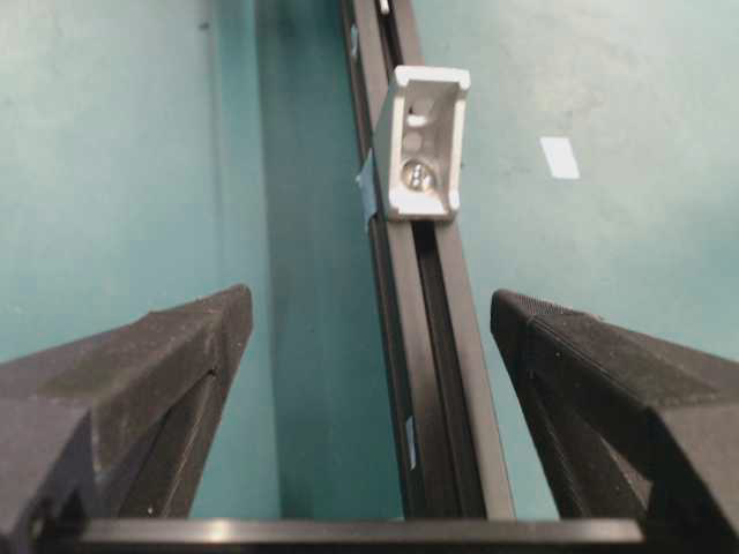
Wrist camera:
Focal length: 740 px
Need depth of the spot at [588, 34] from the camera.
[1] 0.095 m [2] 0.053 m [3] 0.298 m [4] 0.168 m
[3]
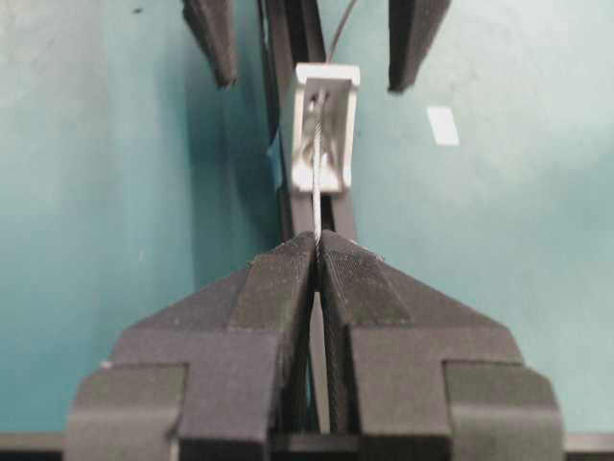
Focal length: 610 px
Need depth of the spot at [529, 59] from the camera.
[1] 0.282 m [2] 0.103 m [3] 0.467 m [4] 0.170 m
[1]
